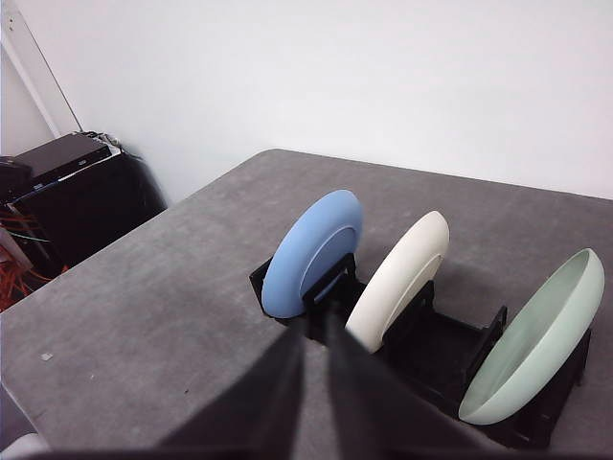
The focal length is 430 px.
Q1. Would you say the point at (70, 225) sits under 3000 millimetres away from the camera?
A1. yes

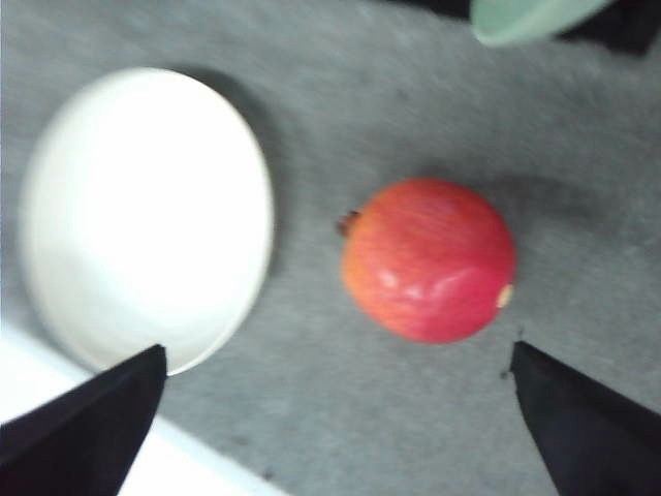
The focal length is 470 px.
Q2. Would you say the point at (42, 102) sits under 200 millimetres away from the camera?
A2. no

